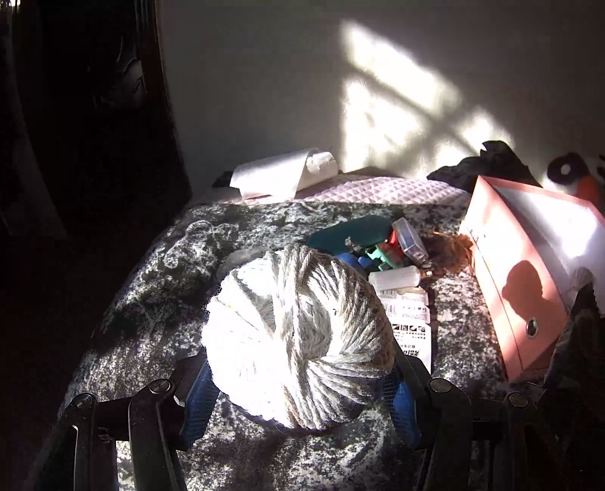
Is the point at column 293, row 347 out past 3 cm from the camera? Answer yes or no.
yes
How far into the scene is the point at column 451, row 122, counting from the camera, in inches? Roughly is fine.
24 in
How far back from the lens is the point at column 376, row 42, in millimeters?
510 mm
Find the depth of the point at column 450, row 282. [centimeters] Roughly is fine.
38 cm
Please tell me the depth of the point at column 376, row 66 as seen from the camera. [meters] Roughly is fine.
0.55 m
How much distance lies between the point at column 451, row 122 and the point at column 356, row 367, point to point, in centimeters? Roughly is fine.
77 cm
